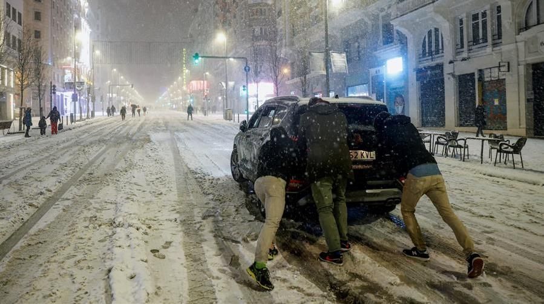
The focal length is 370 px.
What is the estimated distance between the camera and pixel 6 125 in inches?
792

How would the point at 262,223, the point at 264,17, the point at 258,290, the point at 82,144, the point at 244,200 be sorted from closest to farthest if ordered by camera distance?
the point at 258,290, the point at 262,223, the point at 244,200, the point at 82,144, the point at 264,17

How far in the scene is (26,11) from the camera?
57750 millimetres

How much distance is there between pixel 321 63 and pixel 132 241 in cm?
1833

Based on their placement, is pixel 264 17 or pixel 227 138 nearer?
pixel 227 138

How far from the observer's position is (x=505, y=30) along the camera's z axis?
62.2 ft

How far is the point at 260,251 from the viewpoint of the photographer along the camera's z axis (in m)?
3.45

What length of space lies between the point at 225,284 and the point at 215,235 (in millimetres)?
1364

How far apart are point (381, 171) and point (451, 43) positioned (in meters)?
21.9

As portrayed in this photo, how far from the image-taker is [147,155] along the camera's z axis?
12.2 m

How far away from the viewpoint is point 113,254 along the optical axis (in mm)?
3896

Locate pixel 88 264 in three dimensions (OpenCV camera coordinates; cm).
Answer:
(-184, 113, 368)

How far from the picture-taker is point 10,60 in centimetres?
3962

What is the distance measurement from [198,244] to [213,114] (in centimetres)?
6932

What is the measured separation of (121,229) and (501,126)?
2117cm

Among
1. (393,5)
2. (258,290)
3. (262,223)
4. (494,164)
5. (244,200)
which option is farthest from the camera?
(393,5)

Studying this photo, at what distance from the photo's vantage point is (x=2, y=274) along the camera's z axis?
3502 millimetres

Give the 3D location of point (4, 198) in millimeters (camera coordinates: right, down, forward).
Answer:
(-4654, 816, 6391)

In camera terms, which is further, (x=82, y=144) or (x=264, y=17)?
(x=264, y=17)

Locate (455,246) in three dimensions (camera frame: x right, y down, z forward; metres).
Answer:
(2.17, 1.12, 4.36)

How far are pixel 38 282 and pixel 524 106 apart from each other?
70.4 ft

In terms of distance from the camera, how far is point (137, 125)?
3147 cm
